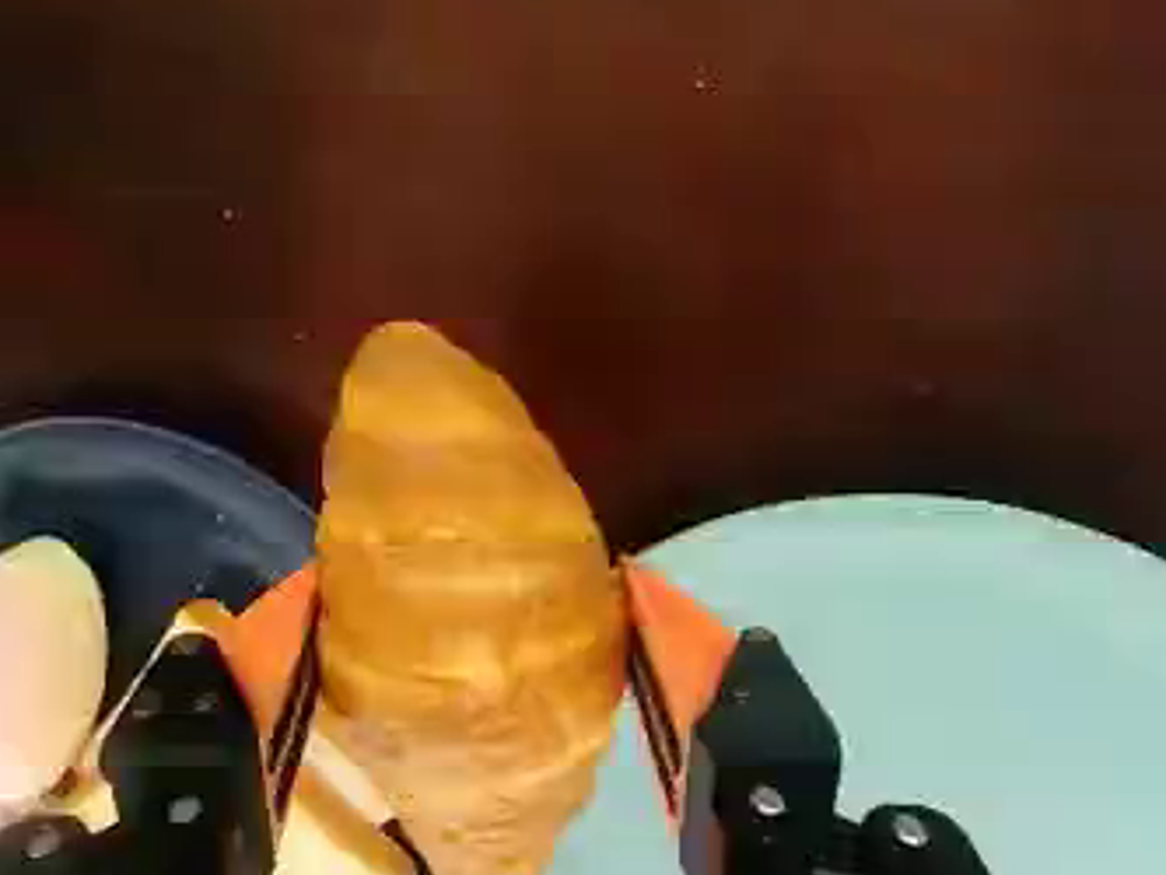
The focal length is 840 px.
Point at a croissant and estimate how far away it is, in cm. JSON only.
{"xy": [467, 596], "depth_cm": 15.4}
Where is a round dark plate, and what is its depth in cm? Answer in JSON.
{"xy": [173, 519], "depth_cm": 30.9}
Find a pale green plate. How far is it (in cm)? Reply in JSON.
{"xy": [1020, 673], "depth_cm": 24.4}
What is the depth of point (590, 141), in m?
0.23
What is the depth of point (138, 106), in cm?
26.1
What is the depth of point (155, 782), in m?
0.12
